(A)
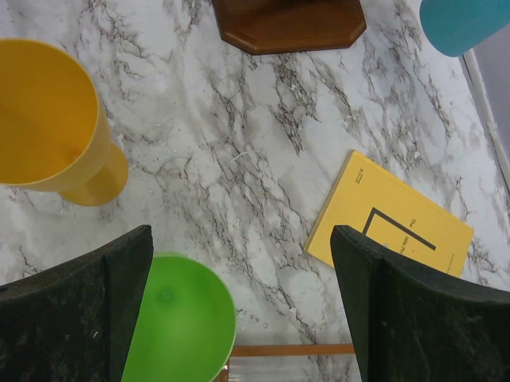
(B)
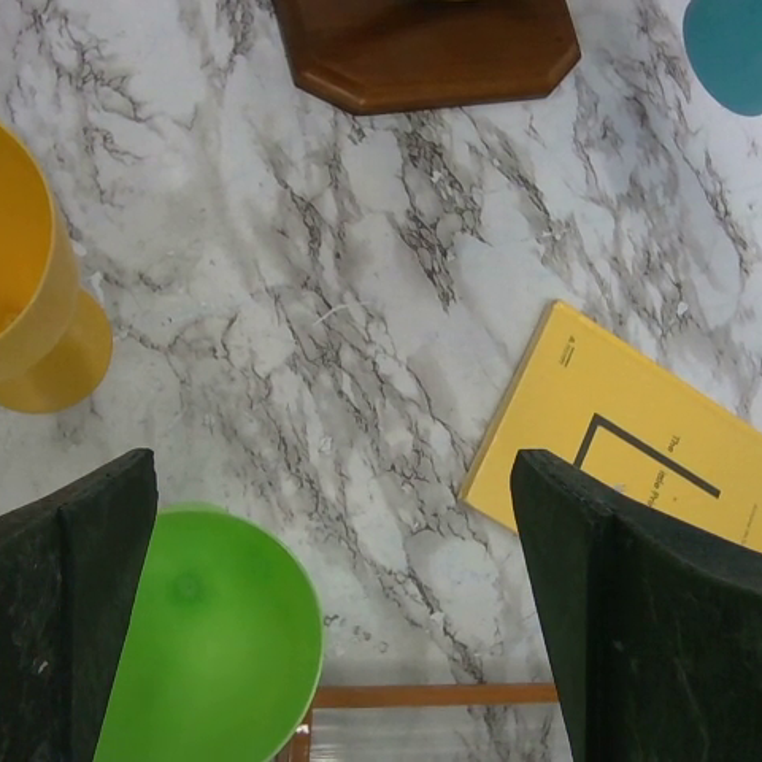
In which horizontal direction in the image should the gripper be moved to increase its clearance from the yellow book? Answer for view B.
left
